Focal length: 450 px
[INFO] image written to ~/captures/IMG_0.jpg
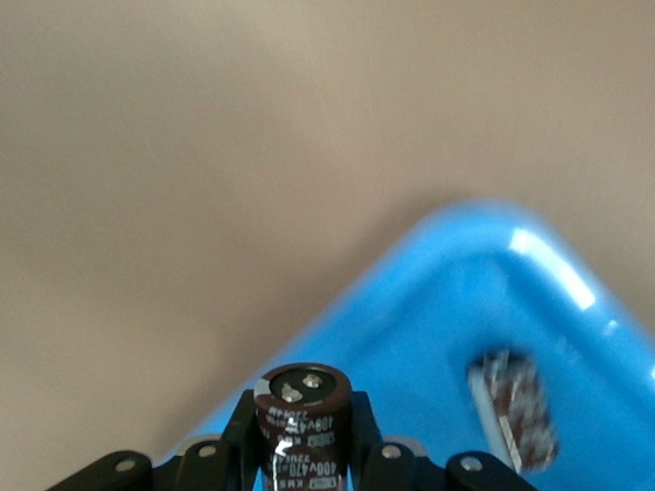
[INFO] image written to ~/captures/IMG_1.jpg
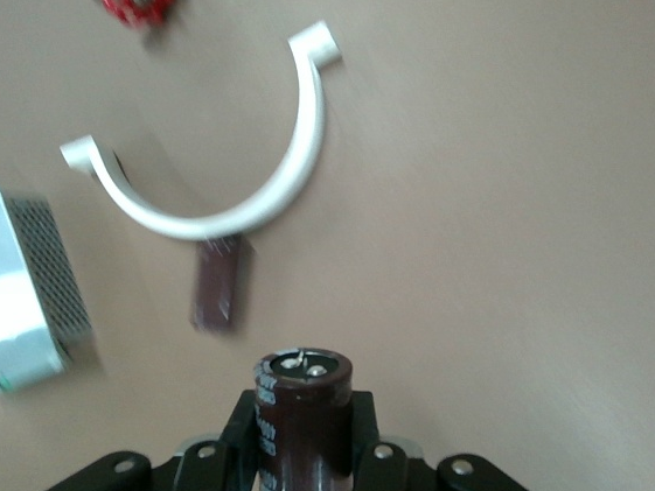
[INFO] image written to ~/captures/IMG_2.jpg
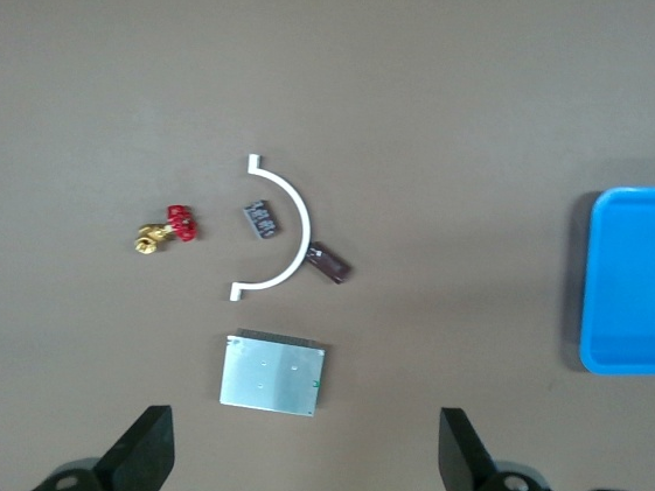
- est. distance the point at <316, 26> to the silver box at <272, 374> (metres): 0.466
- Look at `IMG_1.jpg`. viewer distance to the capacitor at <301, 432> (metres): 0.124
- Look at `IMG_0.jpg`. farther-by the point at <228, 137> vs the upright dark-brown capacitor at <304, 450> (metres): 0.086
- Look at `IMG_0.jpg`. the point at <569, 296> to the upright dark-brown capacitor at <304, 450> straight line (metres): 0.119
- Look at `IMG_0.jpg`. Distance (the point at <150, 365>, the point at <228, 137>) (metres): 0.124
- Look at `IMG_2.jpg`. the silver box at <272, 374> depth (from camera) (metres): 0.608
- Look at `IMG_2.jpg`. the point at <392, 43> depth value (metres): 0.603
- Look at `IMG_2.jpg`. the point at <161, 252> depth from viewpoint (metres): 0.627
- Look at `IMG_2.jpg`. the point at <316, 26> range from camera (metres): 0.599
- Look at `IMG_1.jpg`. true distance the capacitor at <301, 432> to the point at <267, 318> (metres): 0.190
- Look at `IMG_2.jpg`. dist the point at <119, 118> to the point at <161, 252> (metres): 0.186
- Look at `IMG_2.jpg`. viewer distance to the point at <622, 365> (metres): 0.627
